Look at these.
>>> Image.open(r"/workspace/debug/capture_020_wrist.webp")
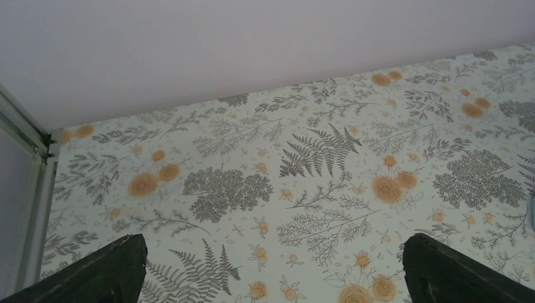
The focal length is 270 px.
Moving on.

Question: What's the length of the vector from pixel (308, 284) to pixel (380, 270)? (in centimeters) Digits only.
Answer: 9.5

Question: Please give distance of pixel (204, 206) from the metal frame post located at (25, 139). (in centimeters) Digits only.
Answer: 31.1

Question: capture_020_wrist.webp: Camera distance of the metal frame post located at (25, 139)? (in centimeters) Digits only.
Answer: 42.6

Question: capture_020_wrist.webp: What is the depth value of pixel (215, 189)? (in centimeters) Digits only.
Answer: 40.1

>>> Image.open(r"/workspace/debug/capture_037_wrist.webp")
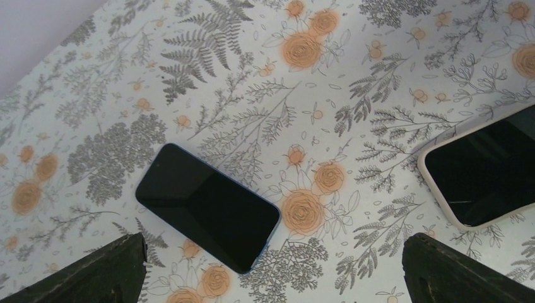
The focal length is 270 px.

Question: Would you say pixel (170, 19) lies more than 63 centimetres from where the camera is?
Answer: No.

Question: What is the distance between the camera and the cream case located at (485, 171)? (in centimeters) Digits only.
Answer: 22.9

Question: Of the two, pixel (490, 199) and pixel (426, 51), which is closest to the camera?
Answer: pixel (490, 199)

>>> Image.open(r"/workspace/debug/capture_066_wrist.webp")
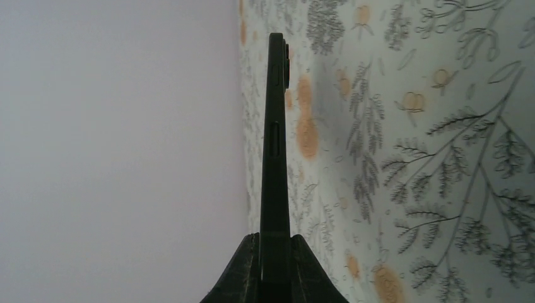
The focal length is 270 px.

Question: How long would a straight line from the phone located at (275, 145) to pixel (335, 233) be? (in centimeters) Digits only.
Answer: 15.6

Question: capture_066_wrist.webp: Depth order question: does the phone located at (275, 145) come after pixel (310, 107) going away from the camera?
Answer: No.

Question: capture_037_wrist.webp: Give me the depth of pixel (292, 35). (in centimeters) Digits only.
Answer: 30.6

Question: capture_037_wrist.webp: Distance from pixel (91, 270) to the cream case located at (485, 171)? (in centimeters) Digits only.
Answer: 28.0

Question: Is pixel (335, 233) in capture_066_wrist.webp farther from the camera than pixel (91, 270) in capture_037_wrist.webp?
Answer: Yes.

